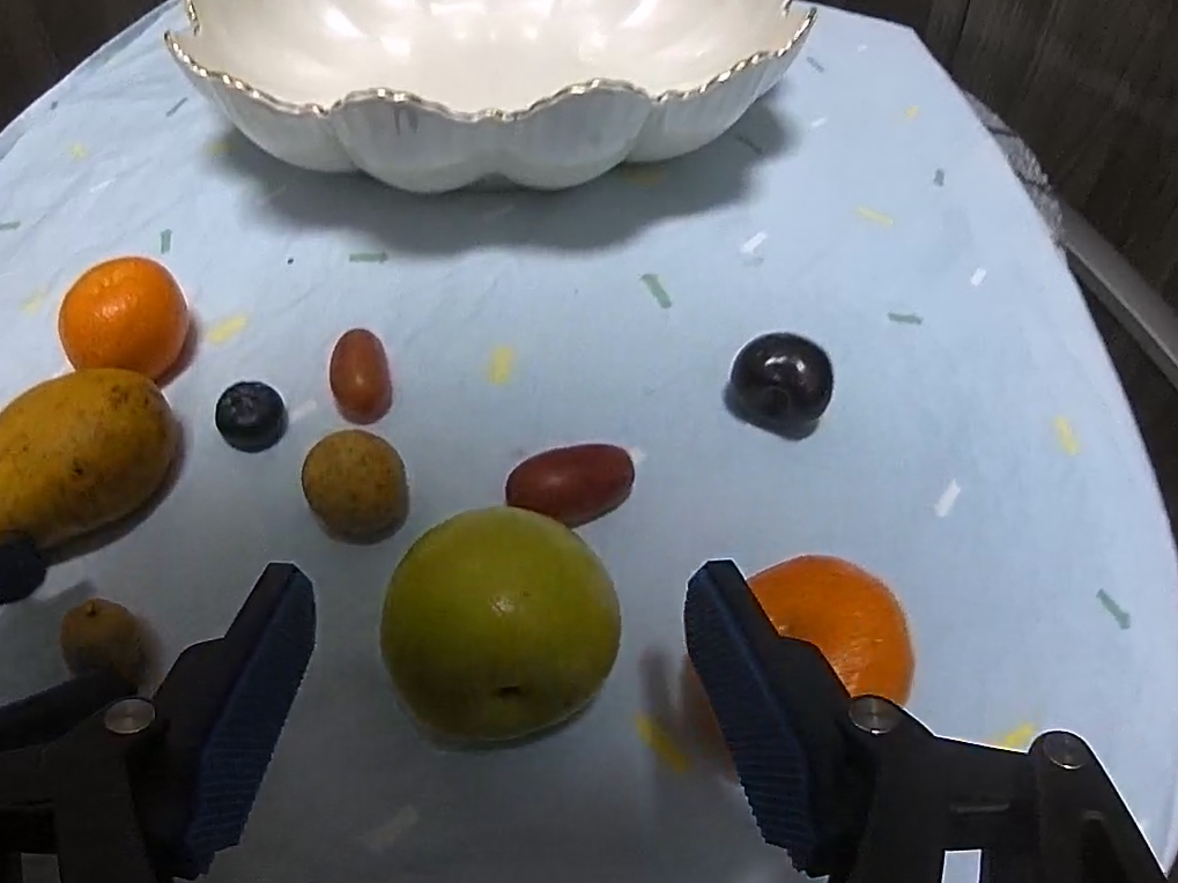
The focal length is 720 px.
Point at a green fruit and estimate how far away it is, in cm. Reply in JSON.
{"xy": [503, 620], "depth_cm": 11.8}
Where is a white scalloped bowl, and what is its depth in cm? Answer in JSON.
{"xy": [445, 45], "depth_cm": 35.3}
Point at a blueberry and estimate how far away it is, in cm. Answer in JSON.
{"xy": [253, 416], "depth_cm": 19.3}
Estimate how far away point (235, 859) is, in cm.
12.4
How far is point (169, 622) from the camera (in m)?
0.161
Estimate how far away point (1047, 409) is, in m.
0.186
